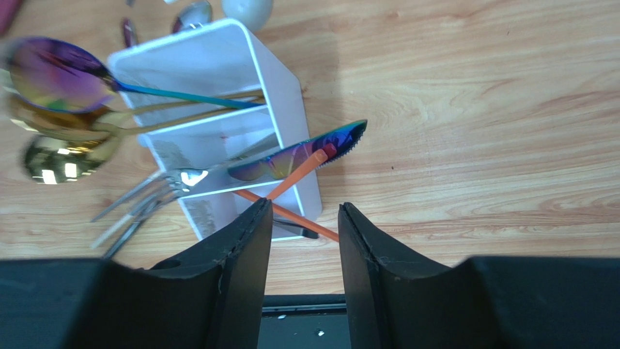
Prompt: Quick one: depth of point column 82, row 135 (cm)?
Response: 18.1 cm

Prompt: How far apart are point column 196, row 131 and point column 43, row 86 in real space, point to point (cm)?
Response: 10.6 cm

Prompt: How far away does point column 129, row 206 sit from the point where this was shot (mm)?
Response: 363 mm

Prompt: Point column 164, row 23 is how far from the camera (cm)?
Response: 33.4 cm

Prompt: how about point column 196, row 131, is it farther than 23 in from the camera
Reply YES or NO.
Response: NO

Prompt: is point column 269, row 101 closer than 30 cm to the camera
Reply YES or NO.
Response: YES

